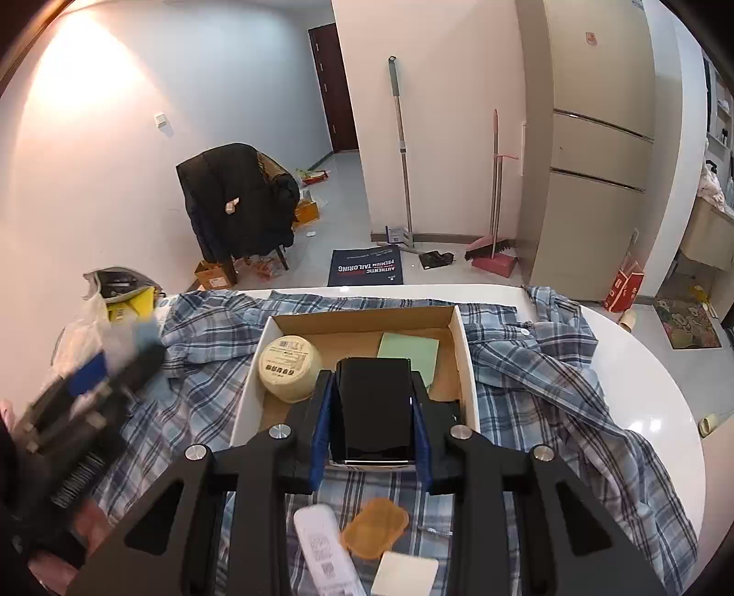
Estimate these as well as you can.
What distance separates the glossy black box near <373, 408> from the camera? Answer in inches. The depth is 3.9 in.
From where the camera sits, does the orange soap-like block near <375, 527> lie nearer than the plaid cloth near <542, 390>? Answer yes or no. yes
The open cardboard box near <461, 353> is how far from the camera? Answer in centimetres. Roughly 29.6 cm.
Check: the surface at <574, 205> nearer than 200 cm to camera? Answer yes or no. yes
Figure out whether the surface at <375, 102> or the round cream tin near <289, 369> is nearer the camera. The round cream tin near <289, 369> is nearer the lens.
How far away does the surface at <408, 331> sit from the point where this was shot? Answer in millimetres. Approximately 357 mm.
